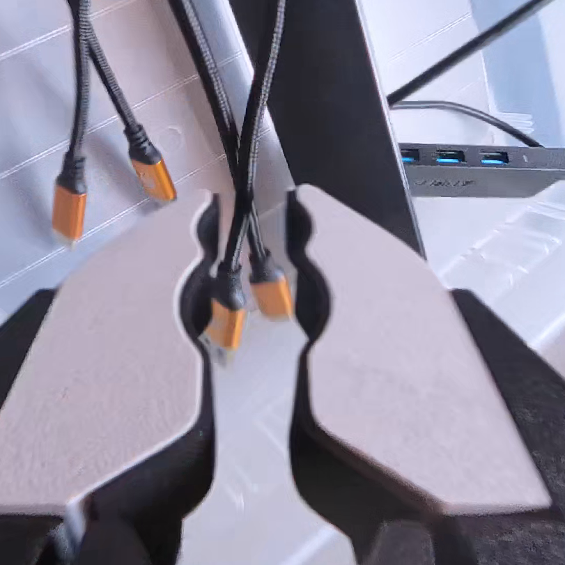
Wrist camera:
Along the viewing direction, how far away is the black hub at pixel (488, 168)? 23.4 cm
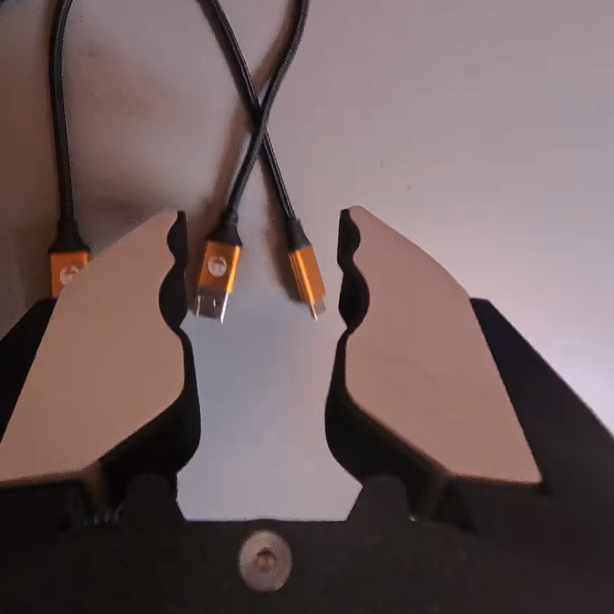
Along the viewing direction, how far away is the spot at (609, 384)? 22.0 cm
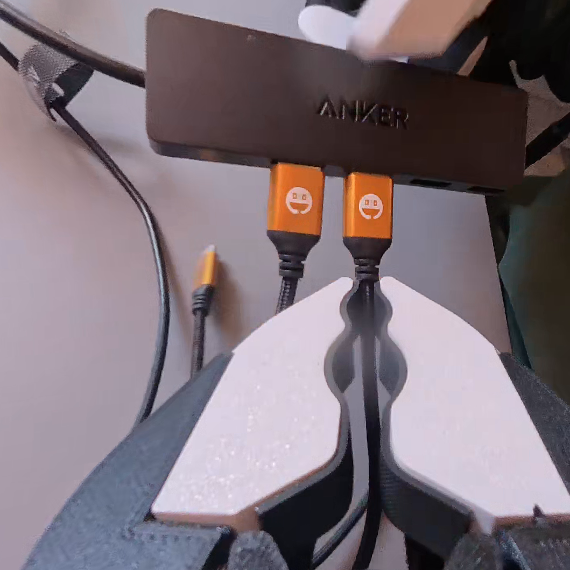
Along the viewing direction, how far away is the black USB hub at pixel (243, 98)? 11.9 cm
